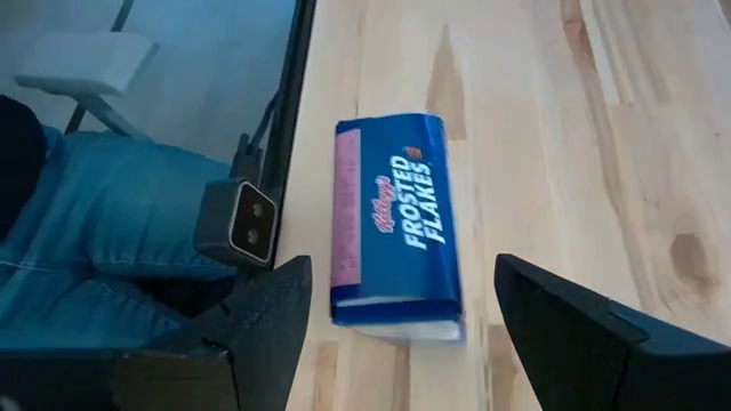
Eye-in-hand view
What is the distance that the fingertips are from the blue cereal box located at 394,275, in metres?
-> 0.005 metres
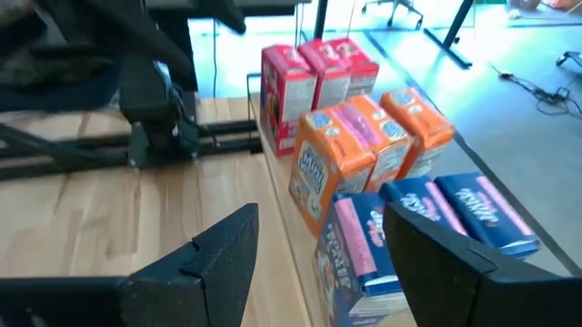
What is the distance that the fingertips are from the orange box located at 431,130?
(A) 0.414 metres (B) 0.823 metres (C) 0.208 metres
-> C
